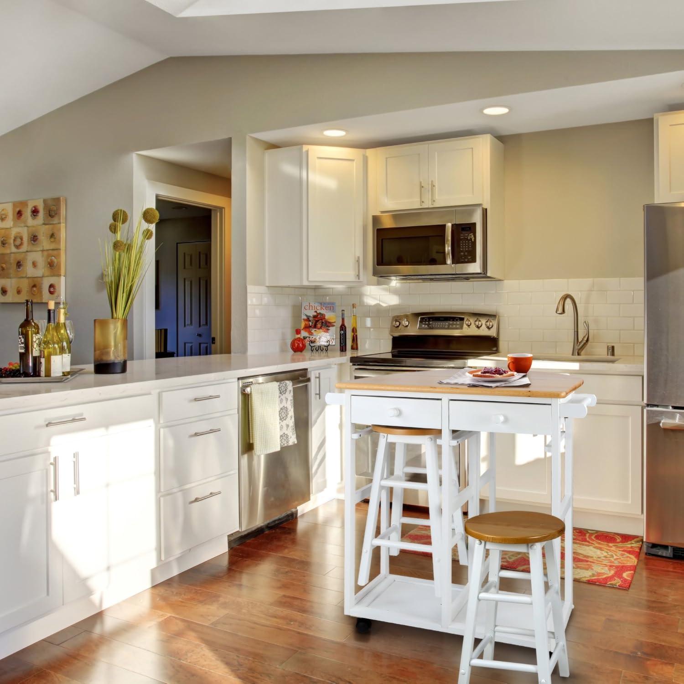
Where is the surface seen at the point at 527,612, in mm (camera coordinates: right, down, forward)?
(652, 948, 2432)

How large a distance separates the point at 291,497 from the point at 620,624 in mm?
1732

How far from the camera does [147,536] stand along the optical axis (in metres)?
2.74

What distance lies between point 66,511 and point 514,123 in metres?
3.14

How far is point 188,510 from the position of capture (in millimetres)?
2963

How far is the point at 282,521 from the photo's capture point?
3.73m

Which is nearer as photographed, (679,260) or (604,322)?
(679,260)

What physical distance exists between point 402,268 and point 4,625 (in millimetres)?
2864

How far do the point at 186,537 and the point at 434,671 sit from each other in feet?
4.12

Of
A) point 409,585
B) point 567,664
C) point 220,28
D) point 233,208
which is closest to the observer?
point 567,664

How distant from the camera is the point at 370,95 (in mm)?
3818

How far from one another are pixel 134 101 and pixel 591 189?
2992 mm

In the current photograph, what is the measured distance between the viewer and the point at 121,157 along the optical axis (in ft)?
15.4

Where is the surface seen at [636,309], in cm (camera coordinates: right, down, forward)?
(170, -19, 400)

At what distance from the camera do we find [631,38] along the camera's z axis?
3.07m

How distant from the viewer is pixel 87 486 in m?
2.45

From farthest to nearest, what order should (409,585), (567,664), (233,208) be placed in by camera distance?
1. (233,208)
2. (409,585)
3. (567,664)

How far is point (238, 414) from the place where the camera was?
3.27m

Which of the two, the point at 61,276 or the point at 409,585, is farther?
the point at 61,276

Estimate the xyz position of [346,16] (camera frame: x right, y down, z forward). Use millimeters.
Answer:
(20, -1516, 3229)

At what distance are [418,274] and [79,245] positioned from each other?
2.41 metres

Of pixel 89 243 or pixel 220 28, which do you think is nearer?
pixel 220 28

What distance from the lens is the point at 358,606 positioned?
2.46 metres
